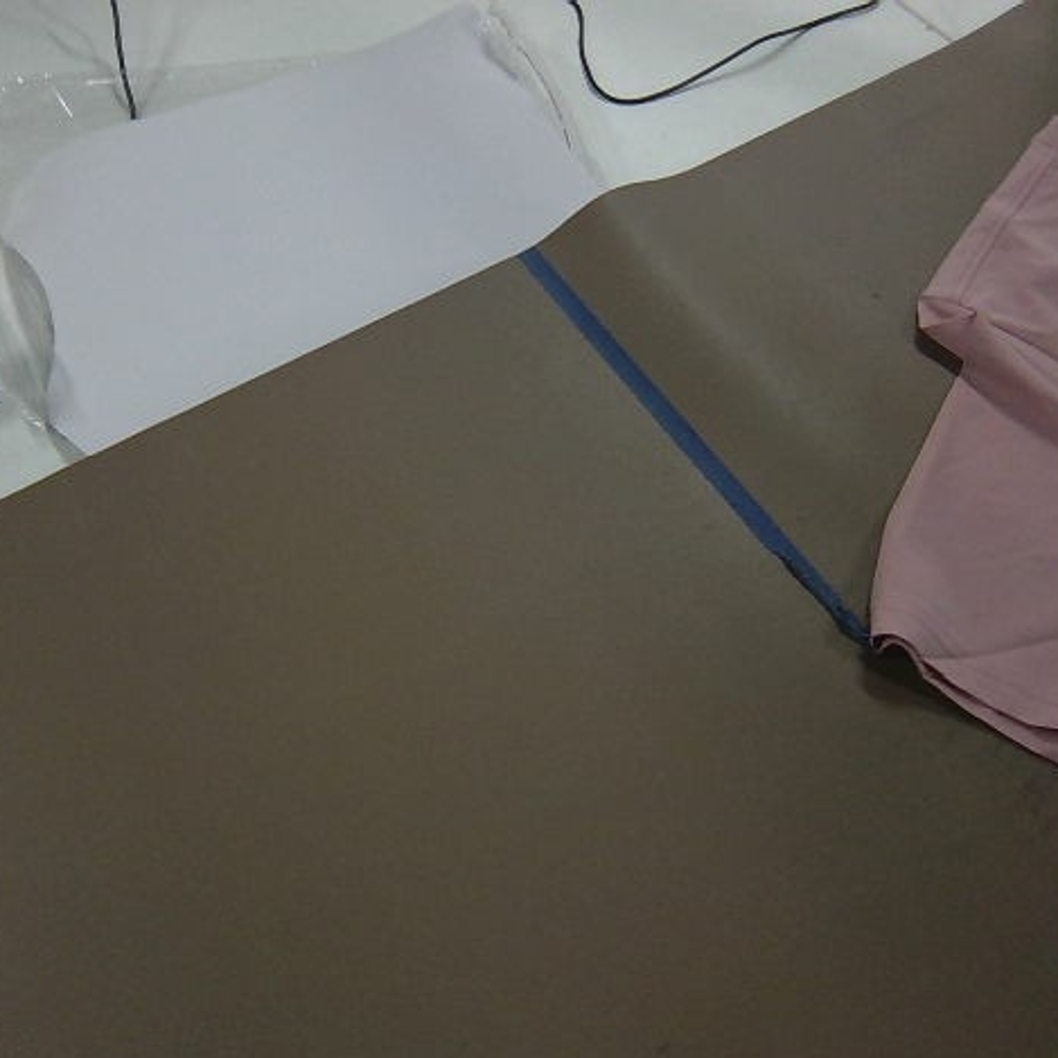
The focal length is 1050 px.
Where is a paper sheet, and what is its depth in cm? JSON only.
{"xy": [206, 242], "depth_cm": 64.3}
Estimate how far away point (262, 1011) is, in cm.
34.4
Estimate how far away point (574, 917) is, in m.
0.356
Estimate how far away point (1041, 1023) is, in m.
0.336
